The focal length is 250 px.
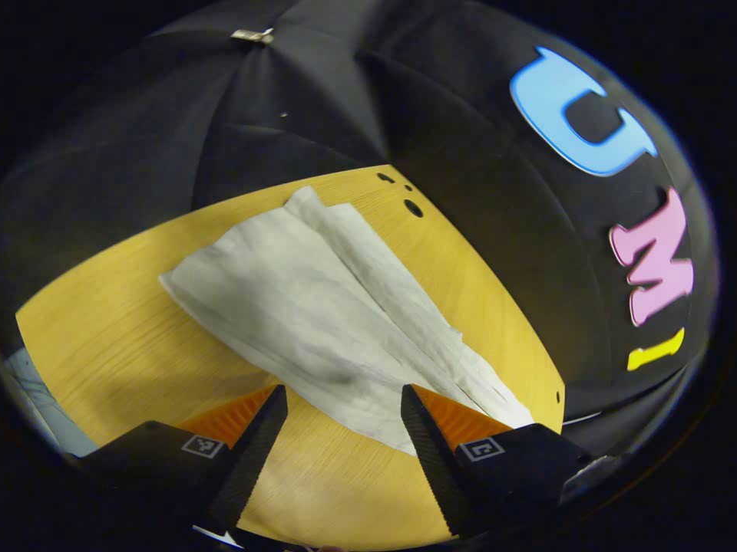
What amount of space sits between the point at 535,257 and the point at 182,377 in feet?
2.20

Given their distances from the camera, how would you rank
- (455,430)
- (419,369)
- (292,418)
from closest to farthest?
(455,430), (292,418), (419,369)

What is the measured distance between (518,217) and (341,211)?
1.338 ft

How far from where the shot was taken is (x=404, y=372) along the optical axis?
240mm

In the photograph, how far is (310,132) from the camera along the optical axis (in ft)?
1.60

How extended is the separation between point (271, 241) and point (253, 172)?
0.45m

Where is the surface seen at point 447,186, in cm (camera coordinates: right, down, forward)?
(19.2, -24.2, 53.3)

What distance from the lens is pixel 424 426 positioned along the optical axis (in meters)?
0.09

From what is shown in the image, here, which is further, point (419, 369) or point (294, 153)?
point (294, 153)

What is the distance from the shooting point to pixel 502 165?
40.9 cm

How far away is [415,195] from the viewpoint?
1.893ft

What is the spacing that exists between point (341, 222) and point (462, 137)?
367 millimetres

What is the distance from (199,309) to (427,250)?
0.38 meters

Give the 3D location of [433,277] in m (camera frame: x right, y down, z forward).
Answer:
(0.109, 0.003, 0.400)

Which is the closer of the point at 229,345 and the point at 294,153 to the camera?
the point at 229,345

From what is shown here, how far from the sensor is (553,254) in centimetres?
45.9

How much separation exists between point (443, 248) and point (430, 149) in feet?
0.86

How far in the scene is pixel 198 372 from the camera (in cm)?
12.4

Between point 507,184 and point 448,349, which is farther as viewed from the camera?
point 507,184

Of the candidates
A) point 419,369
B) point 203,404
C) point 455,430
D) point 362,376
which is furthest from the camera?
point 419,369

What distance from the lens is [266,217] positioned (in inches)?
9.08

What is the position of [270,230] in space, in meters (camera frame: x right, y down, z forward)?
(-0.097, -0.053, 0.227)

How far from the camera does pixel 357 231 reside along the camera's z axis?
1.048 feet
